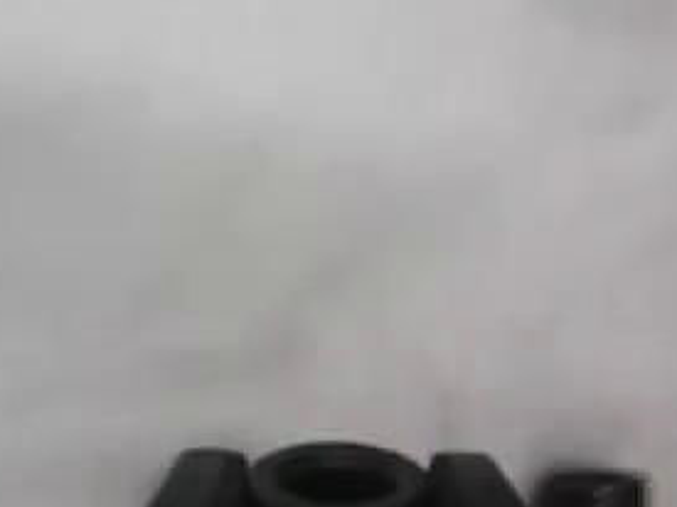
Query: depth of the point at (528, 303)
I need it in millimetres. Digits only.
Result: 209
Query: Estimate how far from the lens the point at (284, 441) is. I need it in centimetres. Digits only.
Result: 19
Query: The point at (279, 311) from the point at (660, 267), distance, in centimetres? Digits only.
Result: 7
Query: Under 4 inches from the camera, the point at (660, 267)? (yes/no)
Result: No
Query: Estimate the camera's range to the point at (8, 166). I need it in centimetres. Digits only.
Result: 17
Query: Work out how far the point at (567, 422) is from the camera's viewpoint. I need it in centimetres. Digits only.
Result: 21
